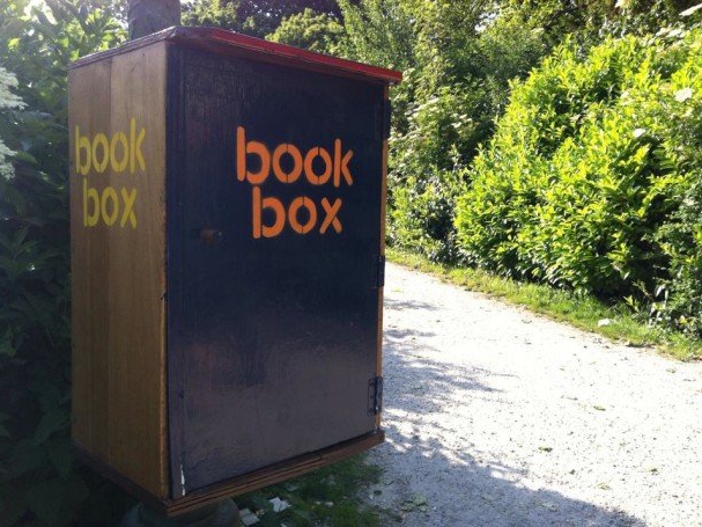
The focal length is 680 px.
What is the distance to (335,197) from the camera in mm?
2342

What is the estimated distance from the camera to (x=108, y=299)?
220 cm

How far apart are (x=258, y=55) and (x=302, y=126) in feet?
0.90

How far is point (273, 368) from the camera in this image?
2219 millimetres

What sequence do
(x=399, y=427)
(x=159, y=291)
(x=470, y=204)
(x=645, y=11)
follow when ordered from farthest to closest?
(x=645, y=11)
(x=470, y=204)
(x=399, y=427)
(x=159, y=291)

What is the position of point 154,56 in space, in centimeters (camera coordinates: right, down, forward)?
(-55, -58, 191)

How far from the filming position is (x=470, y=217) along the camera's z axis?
385 inches

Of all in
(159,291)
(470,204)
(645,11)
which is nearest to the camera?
(159,291)

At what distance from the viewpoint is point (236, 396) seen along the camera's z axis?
6.98 feet

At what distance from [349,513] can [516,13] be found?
545 inches

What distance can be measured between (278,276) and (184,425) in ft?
1.76

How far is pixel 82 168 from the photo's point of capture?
2.30 m

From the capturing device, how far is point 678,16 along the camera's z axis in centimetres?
1044

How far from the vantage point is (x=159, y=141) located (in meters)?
1.92

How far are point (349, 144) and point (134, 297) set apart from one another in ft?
2.89

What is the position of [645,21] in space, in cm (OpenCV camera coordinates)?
(483, -396, 1121)

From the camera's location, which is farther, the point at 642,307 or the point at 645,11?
the point at 645,11

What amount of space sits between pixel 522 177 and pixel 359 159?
6.71 metres

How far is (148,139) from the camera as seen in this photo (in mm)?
1958

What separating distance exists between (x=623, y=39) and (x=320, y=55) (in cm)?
786

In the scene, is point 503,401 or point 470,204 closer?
point 503,401

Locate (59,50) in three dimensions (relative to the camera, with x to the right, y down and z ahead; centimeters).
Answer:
(-127, -93, 298)

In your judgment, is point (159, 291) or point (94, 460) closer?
point (159, 291)
